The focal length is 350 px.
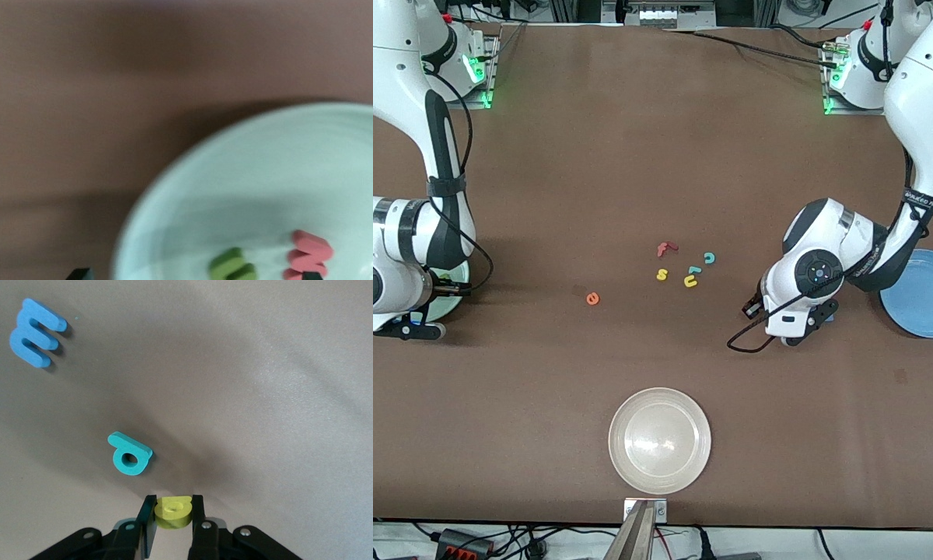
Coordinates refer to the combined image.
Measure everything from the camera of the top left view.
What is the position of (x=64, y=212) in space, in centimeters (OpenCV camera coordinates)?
(-6.3, 3.7, 18.9)

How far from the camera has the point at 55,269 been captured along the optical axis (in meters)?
0.203

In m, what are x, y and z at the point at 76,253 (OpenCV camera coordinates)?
(-0.060, 0.063, 0.199)

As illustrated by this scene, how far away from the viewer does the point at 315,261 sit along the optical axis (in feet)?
0.638

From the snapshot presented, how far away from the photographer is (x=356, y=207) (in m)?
0.187

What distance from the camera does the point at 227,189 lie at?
0.179 metres

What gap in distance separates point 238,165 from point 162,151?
3.8 centimetres

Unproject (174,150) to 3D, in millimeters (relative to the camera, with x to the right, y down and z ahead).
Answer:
(-5, 6, 177)

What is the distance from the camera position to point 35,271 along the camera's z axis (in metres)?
0.203

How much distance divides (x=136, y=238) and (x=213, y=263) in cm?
5.2

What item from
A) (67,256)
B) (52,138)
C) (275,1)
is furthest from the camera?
(67,256)

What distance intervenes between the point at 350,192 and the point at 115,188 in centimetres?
12.5

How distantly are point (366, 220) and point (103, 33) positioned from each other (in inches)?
6.63

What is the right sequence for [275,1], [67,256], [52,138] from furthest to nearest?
[67,256], [52,138], [275,1]

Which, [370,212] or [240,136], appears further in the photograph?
[370,212]

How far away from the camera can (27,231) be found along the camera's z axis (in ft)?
0.633

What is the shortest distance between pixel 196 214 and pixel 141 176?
35mm

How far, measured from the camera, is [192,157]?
14.9 cm

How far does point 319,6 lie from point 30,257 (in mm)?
196

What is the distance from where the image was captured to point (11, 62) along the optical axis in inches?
6.34

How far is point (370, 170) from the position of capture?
17.7 cm

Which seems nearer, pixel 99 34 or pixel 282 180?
pixel 99 34

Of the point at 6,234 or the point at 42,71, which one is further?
the point at 6,234
